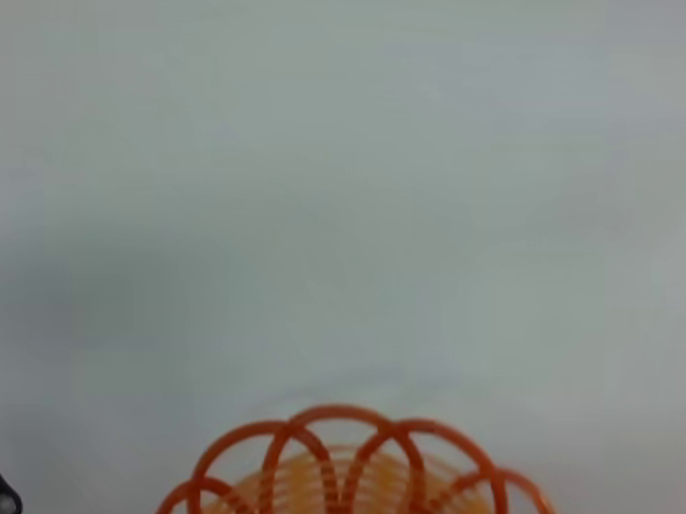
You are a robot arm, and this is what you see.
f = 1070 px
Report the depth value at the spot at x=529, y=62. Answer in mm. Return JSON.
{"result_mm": 464}

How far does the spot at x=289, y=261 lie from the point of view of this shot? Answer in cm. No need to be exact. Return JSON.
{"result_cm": 39}

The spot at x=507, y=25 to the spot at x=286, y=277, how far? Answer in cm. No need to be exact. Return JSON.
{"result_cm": 17}

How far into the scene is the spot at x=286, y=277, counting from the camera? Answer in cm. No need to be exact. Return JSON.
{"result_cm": 39}

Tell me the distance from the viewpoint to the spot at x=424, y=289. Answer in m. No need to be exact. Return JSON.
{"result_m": 0.38}

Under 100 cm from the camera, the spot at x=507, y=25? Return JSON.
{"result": true}

